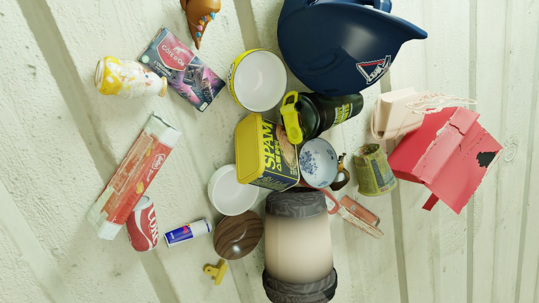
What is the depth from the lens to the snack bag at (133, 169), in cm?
67.4
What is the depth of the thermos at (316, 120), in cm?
80.0
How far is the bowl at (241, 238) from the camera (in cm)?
84.4
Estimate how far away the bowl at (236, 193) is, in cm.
79.3
